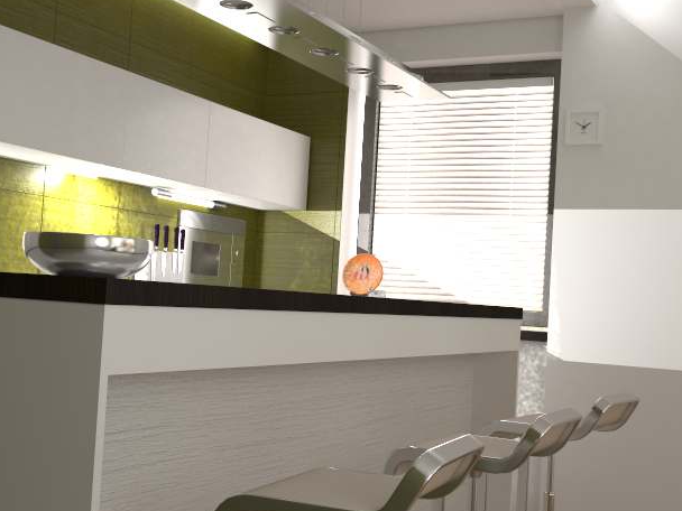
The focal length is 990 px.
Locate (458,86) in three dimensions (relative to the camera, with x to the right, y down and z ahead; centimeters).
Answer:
(66, -95, 566)

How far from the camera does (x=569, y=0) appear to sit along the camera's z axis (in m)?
4.98

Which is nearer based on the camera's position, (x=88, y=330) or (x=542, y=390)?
(x=88, y=330)

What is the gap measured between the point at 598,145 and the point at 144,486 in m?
3.32

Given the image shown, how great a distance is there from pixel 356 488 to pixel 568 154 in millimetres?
3407

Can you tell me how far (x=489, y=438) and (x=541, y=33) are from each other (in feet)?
9.81

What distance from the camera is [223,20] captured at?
3.16 meters

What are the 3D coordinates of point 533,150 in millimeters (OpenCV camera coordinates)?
(1042, -570, 5462)

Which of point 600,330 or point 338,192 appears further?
point 338,192

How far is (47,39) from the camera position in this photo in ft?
14.2

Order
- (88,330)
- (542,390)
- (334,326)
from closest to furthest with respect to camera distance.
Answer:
(88,330)
(334,326)
(542,390)

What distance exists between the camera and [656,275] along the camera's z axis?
4847mm

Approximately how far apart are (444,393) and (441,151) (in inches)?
72.0

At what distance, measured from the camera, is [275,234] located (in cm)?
592

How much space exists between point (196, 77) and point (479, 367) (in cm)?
217

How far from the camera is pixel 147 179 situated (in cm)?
466

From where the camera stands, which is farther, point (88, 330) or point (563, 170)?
point (563, 170)

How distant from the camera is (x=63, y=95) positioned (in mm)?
3952

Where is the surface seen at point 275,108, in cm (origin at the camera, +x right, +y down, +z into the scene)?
(-40, -89, 598)

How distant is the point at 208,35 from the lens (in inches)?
214

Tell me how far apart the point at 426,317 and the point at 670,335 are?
179 centimetres

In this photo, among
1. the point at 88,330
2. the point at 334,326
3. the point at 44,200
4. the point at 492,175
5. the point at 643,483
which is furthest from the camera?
the point at 492,175

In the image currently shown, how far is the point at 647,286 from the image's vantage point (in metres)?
4.86
